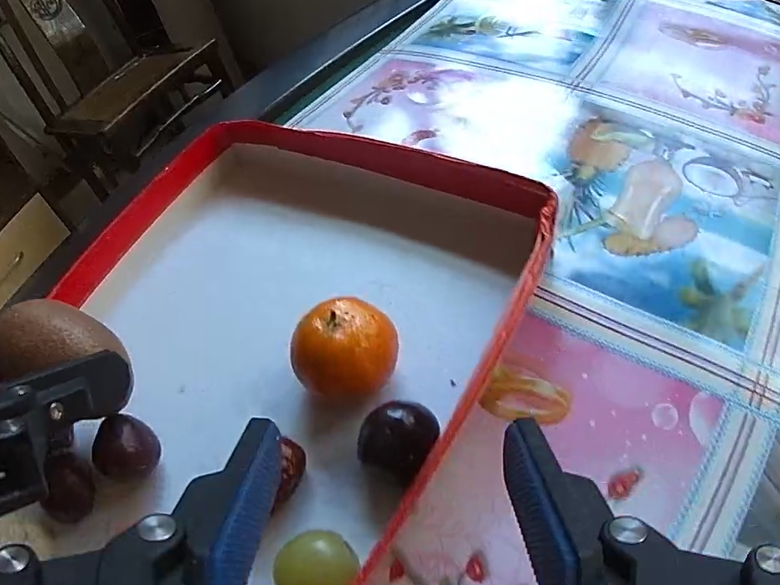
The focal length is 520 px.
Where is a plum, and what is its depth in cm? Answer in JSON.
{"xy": [398, 443], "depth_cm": 14.8}
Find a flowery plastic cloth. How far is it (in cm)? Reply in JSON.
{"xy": [689, 169], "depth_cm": 21.9}
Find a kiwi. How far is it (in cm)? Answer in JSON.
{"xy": [57, 337], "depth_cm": 14.9}
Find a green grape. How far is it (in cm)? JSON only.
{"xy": [314, 567], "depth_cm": 13.0}
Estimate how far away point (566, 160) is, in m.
0.239
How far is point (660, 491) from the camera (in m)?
0.140
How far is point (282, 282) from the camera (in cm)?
22.4
